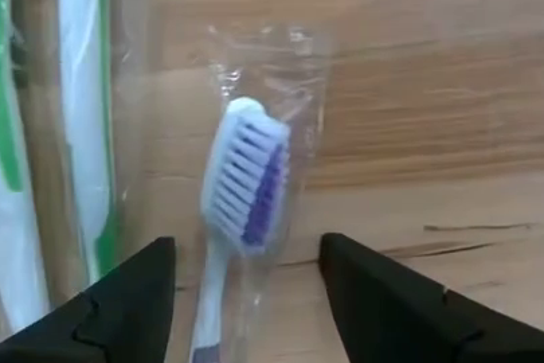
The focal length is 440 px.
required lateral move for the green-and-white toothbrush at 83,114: Left
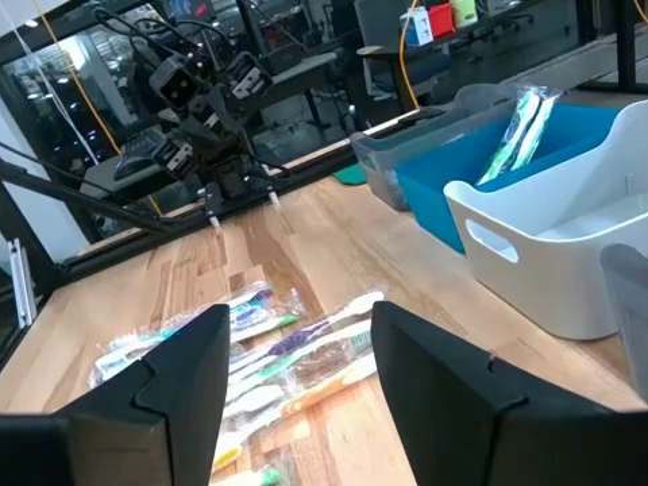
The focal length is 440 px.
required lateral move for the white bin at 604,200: Right
